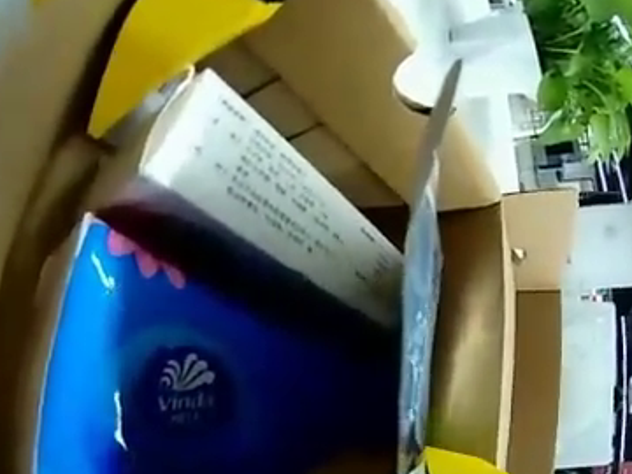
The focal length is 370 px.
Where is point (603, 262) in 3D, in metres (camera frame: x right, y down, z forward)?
(3.899, 0.246, 3.977)

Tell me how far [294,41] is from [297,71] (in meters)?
0.012

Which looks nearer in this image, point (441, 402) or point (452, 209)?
point (441, 402)

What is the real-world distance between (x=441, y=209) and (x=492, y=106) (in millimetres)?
696

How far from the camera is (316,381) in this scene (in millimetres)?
95

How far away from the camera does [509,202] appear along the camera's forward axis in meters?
0.162

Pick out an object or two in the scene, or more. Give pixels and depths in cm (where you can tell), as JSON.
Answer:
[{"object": "thin packet", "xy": [415, 329]}, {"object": "blue tissue pack", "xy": [183, 434], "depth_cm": 6.2}]

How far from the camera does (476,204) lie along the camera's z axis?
15.5cm

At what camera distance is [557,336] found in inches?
9.48

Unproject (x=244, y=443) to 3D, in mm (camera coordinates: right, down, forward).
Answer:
(-18, 45, 72)

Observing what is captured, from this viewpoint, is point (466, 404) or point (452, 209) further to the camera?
point (452, 209)

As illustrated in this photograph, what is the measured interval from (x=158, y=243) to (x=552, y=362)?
286 millimetres

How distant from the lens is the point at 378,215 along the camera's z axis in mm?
172

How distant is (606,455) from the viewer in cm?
59.9

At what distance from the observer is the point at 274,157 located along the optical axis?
0.276ft

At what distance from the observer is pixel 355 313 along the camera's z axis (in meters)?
0.101

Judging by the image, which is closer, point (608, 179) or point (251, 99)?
point (251, 99)

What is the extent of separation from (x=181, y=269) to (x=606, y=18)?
1.761 feet
